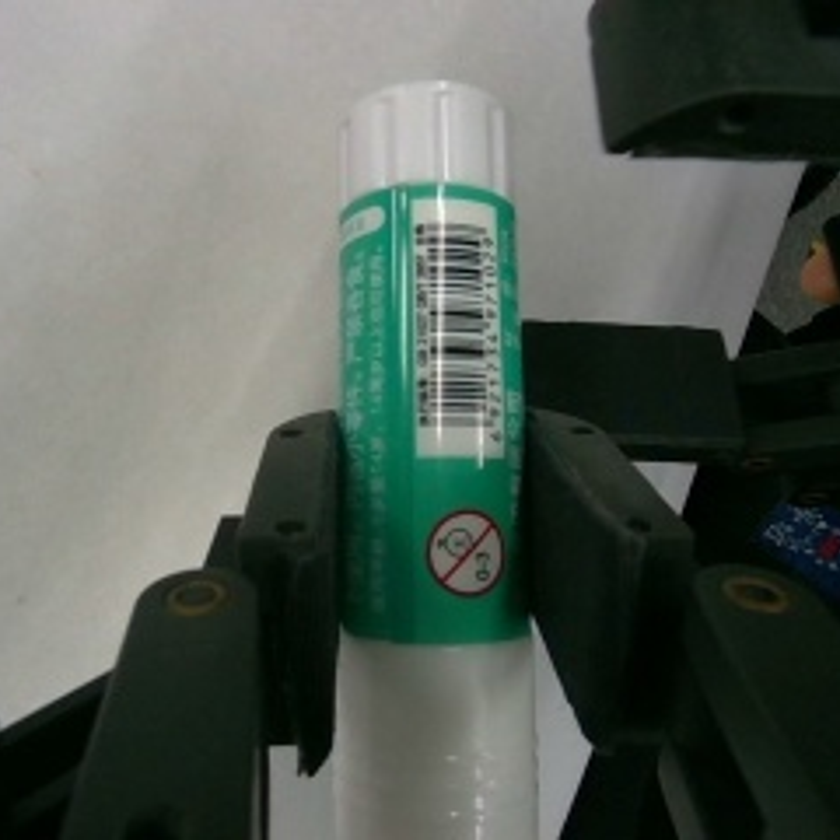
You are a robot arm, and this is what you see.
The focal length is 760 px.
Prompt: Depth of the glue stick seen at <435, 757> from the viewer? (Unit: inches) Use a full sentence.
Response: The glue stick seen at <435, 757> lies at roughly 3.0 in from the camera.

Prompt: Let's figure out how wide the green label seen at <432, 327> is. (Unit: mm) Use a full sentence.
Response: Width-wise, the green label seen at <432, 327> comes in at 20 mm.

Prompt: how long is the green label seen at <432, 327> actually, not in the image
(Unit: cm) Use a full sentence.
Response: Physically, the green label seen at <432, 327> is about 5.0 cm in length.

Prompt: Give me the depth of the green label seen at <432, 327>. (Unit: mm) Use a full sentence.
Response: The estimated depth of the green label seen at <432, 327> from the camera is 83 mm.

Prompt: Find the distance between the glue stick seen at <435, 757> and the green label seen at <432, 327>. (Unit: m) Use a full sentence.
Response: The estimated distance from the green label seen at <432, 327> to the glue stick seen at <435, 757> is 0.045 m.

